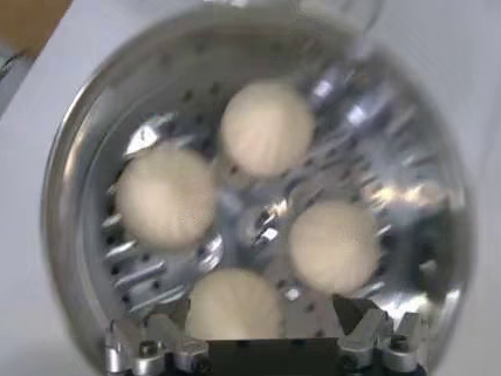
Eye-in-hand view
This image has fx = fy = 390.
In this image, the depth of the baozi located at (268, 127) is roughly 29.0 cm.
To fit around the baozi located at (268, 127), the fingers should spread 7.4 cm.
